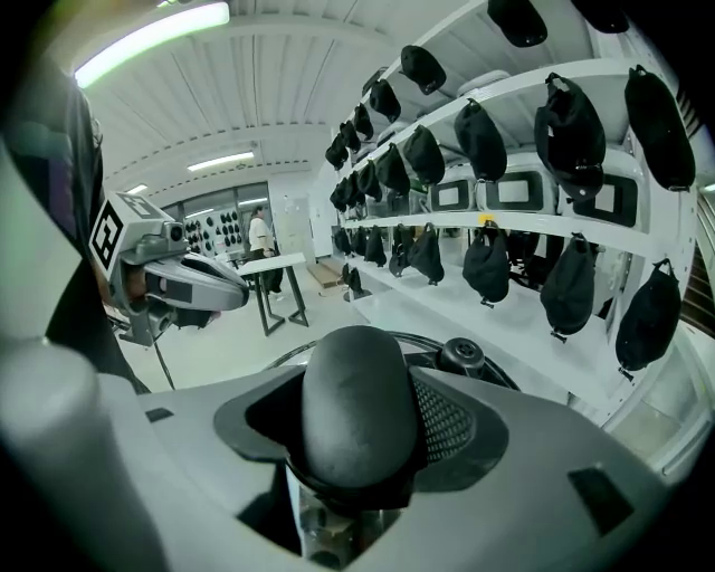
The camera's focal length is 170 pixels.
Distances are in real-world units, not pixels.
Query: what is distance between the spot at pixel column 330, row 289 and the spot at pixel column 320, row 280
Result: distance from the spot at pixel column 330, row 289 to the spot at pixel column 320, row 280 is roughly 1.2 ft
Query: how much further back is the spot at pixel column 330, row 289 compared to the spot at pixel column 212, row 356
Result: From the viewpoint, the spot at pixel column 330, row 289 is farther than the spot at pixel column 212, row 356 by approximately 4.6 ft.
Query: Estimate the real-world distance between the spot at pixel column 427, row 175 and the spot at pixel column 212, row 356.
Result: The spot at pixel column 427, row 175 and the spot at pixel column 212, row 356 are 7.7 ft apart.
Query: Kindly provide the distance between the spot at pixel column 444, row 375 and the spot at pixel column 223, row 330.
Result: The actual distance between the spot at pixel column 444, row 375 and the spot at pixel column 223, row 330 is close to 8.5 ft.
